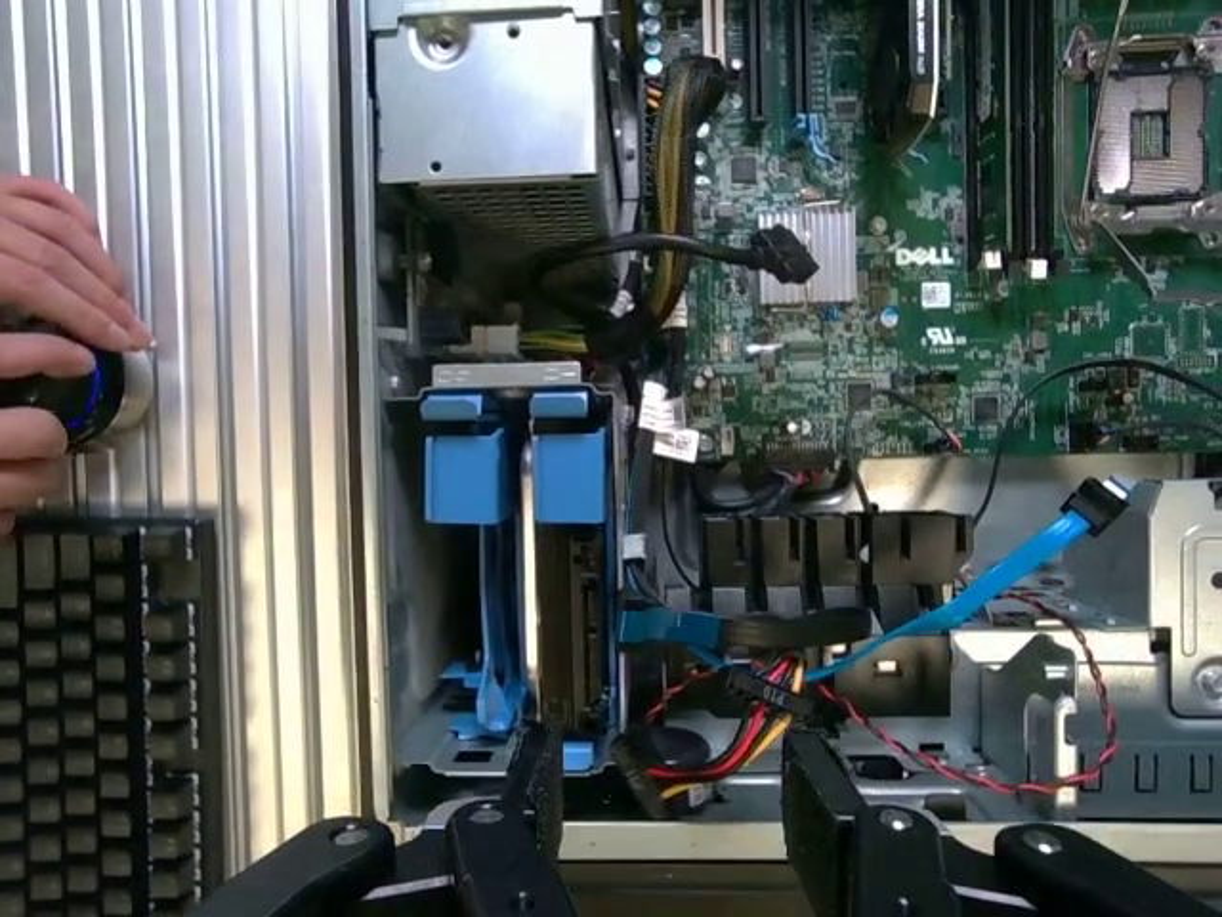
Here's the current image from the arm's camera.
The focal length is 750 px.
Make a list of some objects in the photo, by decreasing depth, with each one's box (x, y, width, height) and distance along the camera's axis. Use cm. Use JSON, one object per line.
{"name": "black keyboard", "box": [0, 518, 223, 399], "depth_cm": 36.1}
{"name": "green motherboard", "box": [685, 0, 537, 460], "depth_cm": 34.3}
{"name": "silver heat sink", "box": [758, 204, 99, 104], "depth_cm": 34.3}
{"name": "metal CPU socket", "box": [1094, 71, 115, 133], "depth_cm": 34.0}
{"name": "black power connector", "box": [750, 225, 69, 60], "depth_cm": 28.1}
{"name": "silver heat sink", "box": [374, 4, 260, 242], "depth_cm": 21.1}

